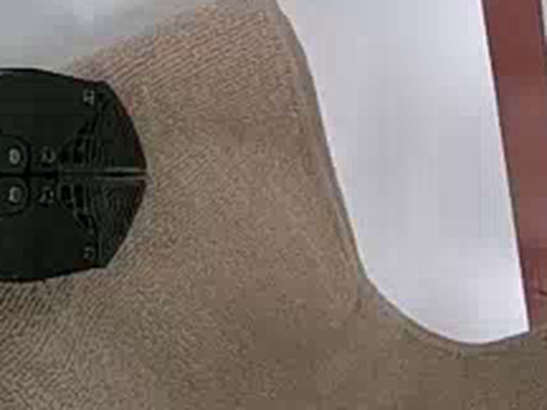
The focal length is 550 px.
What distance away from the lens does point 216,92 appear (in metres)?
0.238

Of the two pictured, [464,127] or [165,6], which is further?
[464,127]

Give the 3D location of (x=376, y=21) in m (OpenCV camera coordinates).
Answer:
(0.061, -0.110, 0.318)

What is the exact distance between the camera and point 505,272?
1.580 ft

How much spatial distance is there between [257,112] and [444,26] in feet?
0.628

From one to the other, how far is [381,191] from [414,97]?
0.069 m

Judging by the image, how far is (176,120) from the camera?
0.749ft

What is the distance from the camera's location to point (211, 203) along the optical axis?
243 millimetres

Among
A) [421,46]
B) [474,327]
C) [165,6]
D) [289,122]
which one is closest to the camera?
[165,6]

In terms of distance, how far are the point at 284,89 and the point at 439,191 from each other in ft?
0.581

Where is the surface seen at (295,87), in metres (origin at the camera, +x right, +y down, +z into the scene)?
(0.011, -0.058, 0.265)

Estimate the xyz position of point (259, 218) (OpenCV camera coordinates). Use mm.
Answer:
(-6, 6, 261)

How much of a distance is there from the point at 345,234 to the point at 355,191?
0.035 metres

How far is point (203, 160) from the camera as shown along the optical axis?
0.784 feet

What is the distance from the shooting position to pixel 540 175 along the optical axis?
2831 mm

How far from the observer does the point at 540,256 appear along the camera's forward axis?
2.931 metres

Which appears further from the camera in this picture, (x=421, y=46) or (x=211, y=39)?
(x=421, y=46)

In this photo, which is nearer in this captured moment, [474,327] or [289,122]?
[289,122]

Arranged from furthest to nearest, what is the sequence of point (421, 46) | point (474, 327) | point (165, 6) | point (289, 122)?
point (474, 327) > point (421, 46) > point (289, 122) > point (165, 6)

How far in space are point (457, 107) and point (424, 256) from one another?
0.114 m

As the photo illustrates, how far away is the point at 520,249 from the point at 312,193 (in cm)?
272.7

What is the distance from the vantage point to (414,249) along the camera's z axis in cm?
37.3

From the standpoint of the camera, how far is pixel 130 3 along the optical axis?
21.3 centimetres
